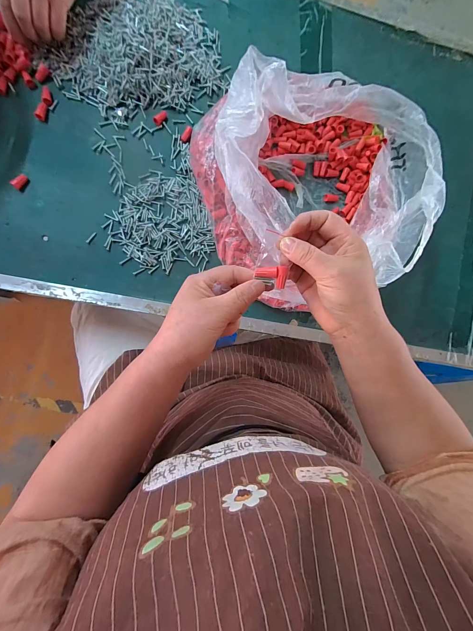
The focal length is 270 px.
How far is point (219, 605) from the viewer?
131mm

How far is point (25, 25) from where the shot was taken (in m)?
0.364

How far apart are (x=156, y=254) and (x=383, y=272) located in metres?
0.345

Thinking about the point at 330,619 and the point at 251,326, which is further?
the point at 251,326

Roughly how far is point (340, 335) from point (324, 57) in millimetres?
519

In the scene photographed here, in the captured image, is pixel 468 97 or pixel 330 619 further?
pixel 468 97

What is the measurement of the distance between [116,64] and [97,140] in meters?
0.108

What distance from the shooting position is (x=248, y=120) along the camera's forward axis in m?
0.326

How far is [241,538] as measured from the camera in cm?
15.3

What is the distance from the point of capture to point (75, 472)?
24.4 centimetres

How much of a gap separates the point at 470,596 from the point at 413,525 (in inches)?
1.43

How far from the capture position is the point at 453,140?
1.685ft

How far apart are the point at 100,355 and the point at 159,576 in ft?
1.228

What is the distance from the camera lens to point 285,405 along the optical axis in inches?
13.84

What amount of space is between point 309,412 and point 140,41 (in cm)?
58.4

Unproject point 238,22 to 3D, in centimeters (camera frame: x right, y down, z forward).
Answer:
(0.3, -49.0, 45.7)

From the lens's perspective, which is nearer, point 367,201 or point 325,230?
point 325,230

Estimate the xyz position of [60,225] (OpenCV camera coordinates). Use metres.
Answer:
(-0.261, -0.134, 0.405)

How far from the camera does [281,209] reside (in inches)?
12.48

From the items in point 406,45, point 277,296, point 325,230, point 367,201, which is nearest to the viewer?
point 325,230

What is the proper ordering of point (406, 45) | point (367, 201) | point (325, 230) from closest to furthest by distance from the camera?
1. point (325, 230)
2. point (367, 201)
3. point (406, 45)

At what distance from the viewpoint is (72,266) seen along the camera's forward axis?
0.403 metres

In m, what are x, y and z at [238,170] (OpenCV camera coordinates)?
(0.002, -0.175, 0.329)
